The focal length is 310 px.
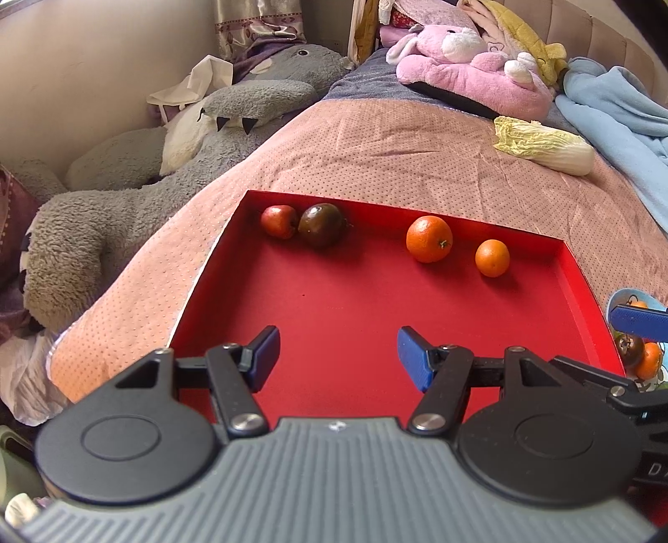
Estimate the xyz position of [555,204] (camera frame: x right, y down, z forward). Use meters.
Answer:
(0.319, -0.077, 0.371)

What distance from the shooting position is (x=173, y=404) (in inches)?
2.42

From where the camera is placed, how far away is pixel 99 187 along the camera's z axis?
2.115 feet

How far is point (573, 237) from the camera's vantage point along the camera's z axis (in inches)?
12.98

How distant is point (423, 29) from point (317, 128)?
471 millimetres

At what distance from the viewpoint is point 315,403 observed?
0.572 ft

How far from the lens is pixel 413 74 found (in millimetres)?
585

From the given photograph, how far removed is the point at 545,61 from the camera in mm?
837

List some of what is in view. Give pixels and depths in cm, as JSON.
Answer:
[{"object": "small red fruit", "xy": [279, 222], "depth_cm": 25.3}, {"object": "dark brownish tomato", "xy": [322, 226], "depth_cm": 24.8}, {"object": "pink dotted quilt", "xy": [397, 155], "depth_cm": 39.7}, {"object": "shallow red cardboard tray", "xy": [578, 293], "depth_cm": 23.8}]

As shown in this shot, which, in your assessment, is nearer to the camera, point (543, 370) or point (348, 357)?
point (543, 370)

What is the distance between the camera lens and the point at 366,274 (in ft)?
0.82

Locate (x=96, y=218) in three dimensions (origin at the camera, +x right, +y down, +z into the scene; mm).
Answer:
(-507, -81, 498)

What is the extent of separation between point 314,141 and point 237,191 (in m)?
0.14

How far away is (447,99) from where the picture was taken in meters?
0.56

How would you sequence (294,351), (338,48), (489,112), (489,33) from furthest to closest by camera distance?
(338,48) → (489,33) → (489,112) → (294,351)

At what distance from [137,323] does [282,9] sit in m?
1.48

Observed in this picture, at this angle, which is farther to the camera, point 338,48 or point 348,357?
point 338,48

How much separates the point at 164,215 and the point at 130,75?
0.71 m
